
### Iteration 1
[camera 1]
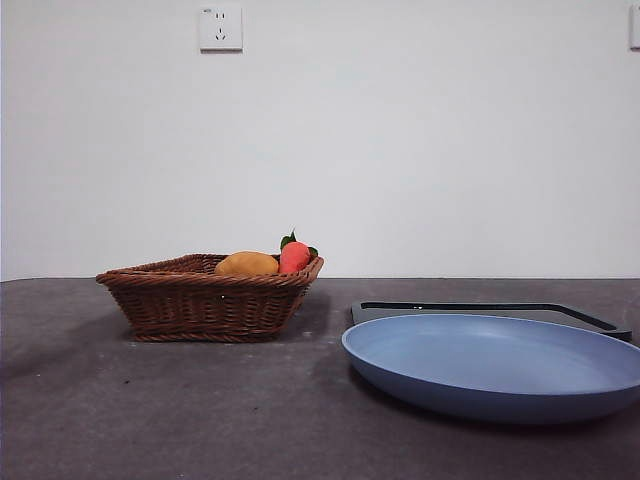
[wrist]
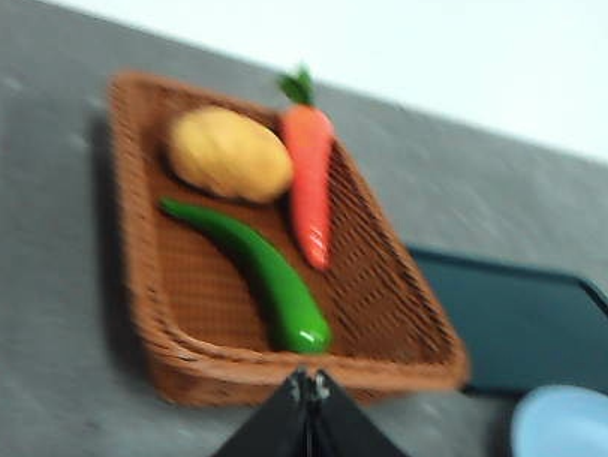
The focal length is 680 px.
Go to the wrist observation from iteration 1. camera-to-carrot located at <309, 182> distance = 51 cm

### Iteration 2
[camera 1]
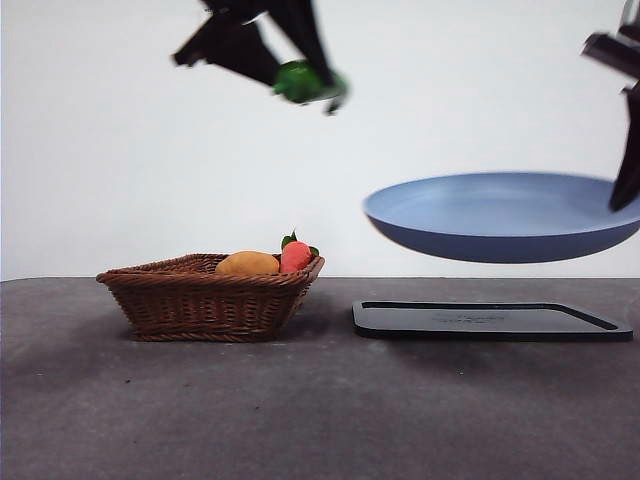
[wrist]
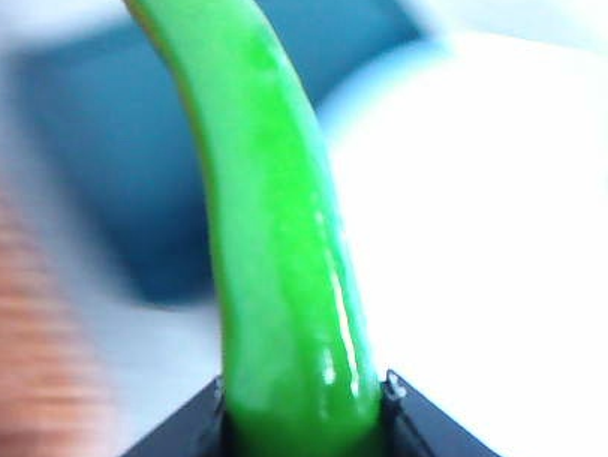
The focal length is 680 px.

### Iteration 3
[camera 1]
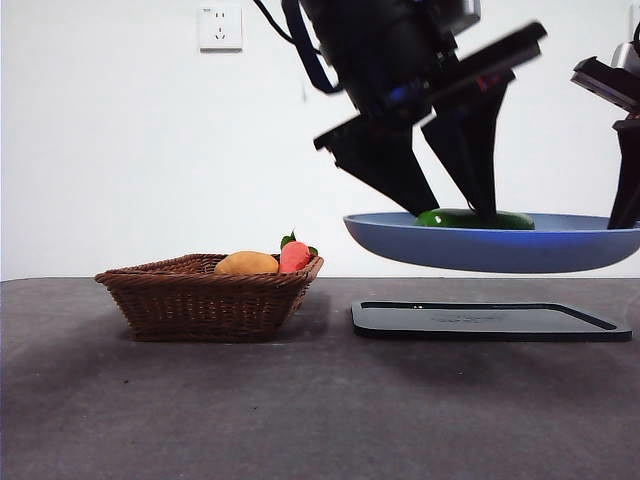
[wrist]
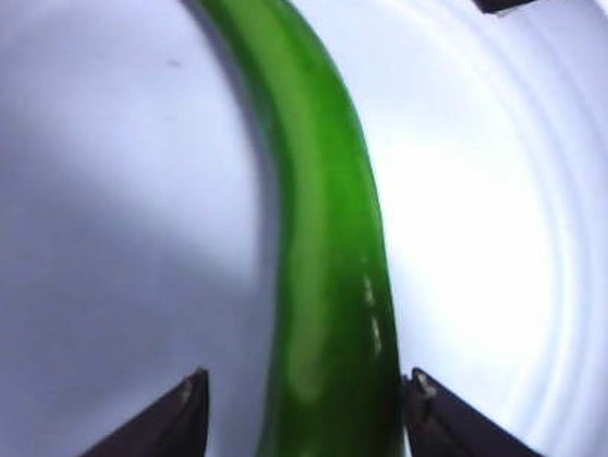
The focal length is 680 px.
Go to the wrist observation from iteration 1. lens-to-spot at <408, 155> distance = 79 cm
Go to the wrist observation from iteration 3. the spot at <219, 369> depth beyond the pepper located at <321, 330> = 3 cm
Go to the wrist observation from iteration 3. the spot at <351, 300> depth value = 16 cm
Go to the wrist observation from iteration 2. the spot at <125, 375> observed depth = 33 cm
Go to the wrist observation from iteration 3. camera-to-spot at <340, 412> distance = 15 cm
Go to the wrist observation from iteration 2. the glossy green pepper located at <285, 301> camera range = 11 cm
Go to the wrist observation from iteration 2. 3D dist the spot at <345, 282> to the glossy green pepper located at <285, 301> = 1 cm
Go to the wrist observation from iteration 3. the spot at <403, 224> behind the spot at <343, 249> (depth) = 3 cm
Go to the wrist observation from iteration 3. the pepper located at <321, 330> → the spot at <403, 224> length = 5 cm
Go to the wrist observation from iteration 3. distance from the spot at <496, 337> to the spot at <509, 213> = 4 cm
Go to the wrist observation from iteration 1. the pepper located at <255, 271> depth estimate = 42 cm
